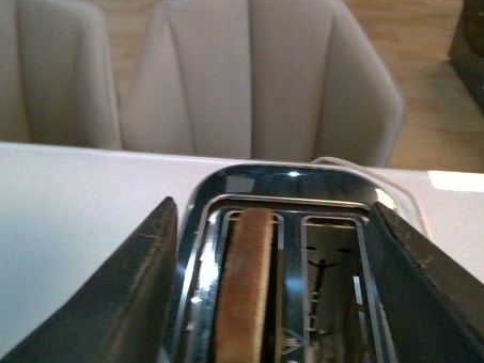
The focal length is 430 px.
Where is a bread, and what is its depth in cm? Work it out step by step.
Position in the image: (245, 286)
Opposite edges: (220, 287), (268, 293)
Size in the image = sqrt((268 - 220)^2 + (293 - 287)^2) = 48 px
Actual size ≈ 2.4 cm
Depth = focal length * actual size / size in the image = 430 * 2.4 / 48 = 21.5 cm
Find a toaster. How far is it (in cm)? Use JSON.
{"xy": [287, 264], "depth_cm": 26.3}
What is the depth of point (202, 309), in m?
0.24
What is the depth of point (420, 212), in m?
0.54
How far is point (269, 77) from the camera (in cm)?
81.6
